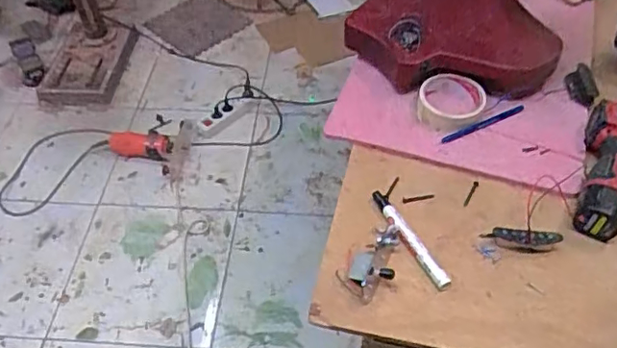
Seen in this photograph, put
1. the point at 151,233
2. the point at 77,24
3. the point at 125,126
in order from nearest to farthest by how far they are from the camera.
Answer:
the point at 151,233 < the point at 125,126 < the point at 77,24

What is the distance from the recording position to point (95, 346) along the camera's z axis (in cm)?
132.4

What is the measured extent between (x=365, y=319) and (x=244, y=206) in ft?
3.279

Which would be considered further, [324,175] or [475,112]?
[324,175]

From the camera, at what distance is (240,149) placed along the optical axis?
5.554 ft

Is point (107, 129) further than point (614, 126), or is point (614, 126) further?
point (107, 129)

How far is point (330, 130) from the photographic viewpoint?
2.523 feet

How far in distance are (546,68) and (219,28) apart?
1.688 m

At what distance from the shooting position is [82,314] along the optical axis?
1373 mm

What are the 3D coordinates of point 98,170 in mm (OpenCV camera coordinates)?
(-602, -10, 1628)

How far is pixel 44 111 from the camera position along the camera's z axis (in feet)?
5.916

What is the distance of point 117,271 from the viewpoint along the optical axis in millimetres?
1449

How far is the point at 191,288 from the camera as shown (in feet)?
4.604

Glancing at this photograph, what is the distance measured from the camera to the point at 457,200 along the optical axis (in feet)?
2.269

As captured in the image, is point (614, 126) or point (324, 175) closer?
point (614, 126)

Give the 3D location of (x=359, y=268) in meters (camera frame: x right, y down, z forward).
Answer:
(0.056, 0.104, 0.624)

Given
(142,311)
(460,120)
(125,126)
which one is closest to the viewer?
(460,120)

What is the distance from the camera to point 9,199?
5.236 ft

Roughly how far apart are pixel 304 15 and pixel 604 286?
5.512 ft

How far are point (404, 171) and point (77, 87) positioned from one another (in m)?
1.390

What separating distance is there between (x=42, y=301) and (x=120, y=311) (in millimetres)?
192

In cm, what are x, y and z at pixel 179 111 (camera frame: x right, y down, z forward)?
(-41.0, -20.0, 180.2)

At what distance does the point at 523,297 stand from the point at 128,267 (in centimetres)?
110.3
